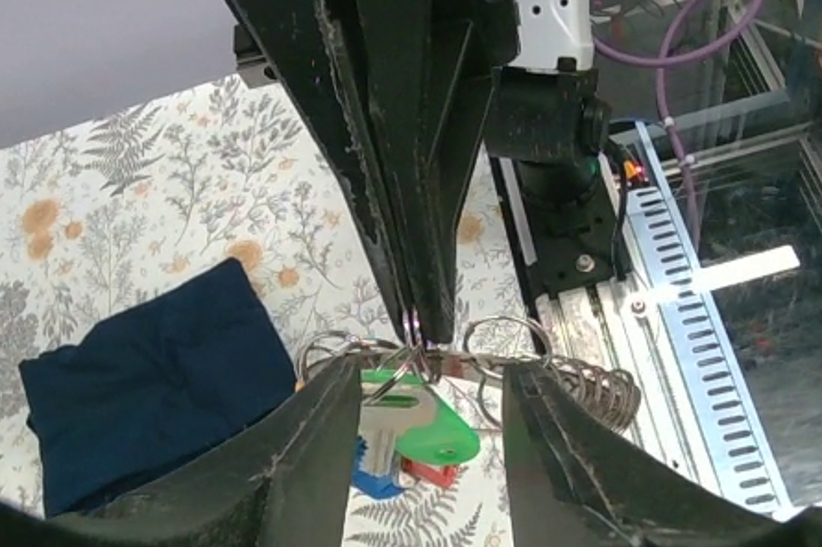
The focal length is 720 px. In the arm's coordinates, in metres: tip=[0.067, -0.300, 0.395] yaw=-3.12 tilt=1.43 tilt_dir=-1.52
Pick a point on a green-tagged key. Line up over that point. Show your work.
Green-tagged key: at (429, 440)
Going straight down, the gripper lands at: (472, 447)
Gap right in the picture ~ -0.011 m
Gap up in the picture ~ 0.001 m
Picture right, in the arm's axes = (cos(yaw), sin(yaw)) = (cos(-3.12), sin(-3.12)) = (-1.000, -0.022)
Picture up, in the arm's axes = (-sin(yaw), cos(yaw)) = (0.022, -1.000)
Move = gap right * picture right + gap up * picture up = -0.011 * (-1.000, -0.022) + 0.001 * (0.022, -1.000) = (0.011, -0.001) m
Target = tip + move = (0.067, -0.300) + (0.011, -0.001) = (0.078, -0.301) m
Distance to move = sqrt(0.011**2 + (-0.001)**2) = 0.011 m
Lined up before the move (within 0.02 m)? 0.011 < 0.02, so yes
